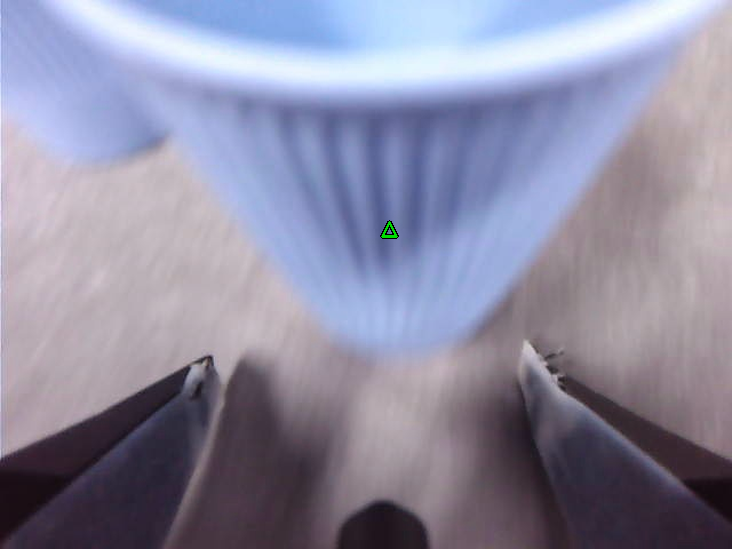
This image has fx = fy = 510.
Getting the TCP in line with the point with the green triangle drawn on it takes 0.2 cm right and 5.3 cm up.
